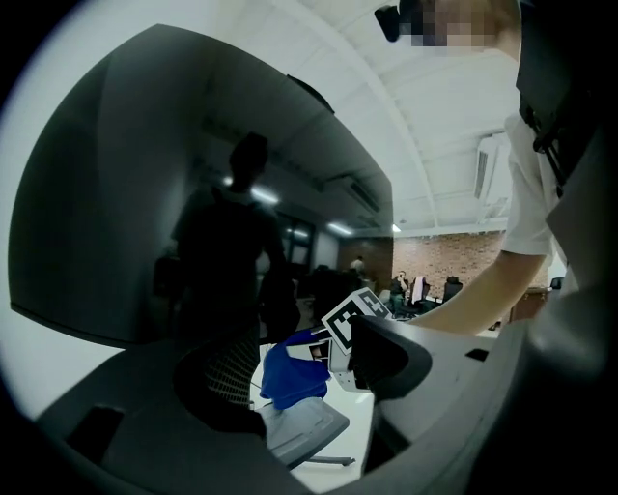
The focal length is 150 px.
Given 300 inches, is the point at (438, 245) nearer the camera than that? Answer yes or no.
Yes.
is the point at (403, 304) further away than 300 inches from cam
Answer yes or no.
No.
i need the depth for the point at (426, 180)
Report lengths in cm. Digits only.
197.7
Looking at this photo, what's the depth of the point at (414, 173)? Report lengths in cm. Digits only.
195.8
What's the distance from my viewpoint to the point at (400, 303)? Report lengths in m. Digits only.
3.206
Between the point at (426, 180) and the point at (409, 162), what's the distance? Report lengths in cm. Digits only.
54.6
